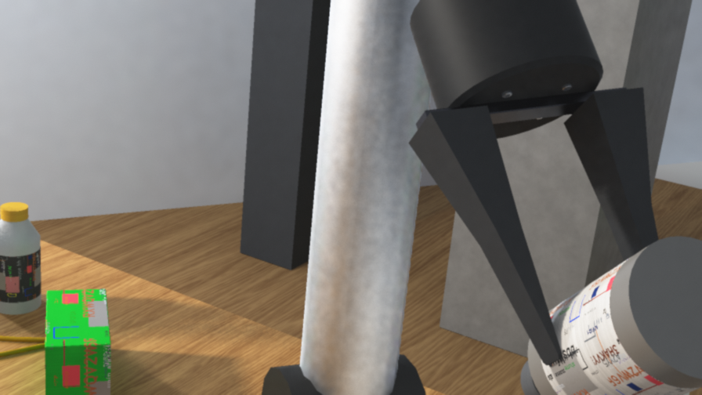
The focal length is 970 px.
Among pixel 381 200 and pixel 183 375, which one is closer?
pixel 381 200

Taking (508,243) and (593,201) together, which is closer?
(508,243)

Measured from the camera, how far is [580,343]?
1.371 feet

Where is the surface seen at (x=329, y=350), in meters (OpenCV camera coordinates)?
(-0.016, 0.112, 0.714)

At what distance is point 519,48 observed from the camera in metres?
0.456

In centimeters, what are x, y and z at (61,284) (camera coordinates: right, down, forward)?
(-35.9, 10.7, 120.6)

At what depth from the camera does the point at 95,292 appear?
1031 millimetres

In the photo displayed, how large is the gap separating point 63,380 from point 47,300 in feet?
0.350

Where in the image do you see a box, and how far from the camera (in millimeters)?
(77, 342), 927 millimeters

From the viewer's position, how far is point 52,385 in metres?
0.930

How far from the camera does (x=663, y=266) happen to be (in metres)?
0.394

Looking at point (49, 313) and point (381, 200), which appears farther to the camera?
point (49, 313)

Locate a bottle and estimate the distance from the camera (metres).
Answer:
(19, 261), 1.100 metres

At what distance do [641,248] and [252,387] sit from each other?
0.628 m

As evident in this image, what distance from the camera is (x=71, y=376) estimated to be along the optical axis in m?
0.932

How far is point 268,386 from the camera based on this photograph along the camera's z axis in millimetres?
774

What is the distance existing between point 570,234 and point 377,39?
7.660 feet

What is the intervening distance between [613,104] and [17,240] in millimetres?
796

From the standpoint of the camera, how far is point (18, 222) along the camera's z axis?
1099 millimetres
